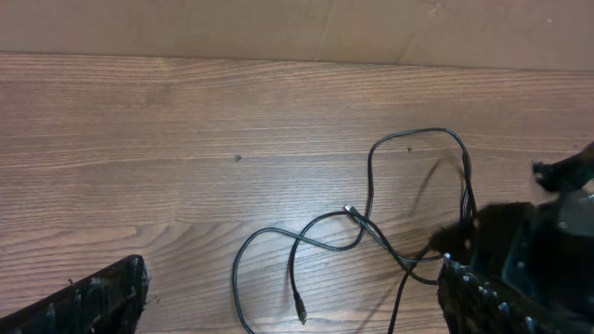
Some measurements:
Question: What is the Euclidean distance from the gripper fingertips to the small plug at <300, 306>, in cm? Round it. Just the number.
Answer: 32

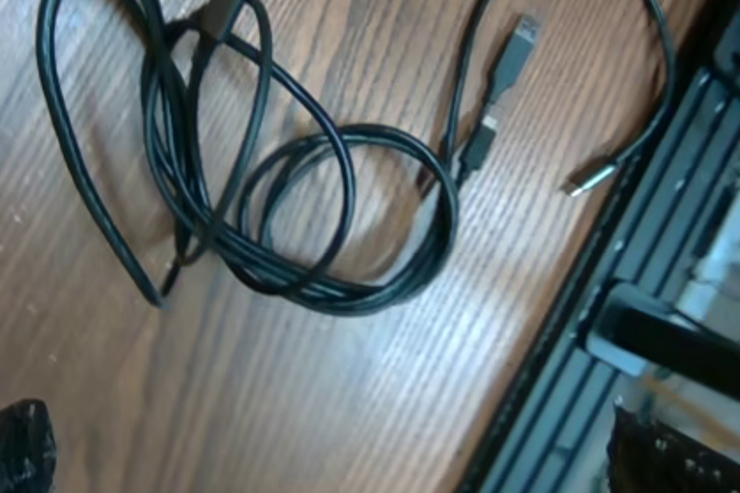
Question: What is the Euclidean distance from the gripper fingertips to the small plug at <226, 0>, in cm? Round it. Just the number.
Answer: 18

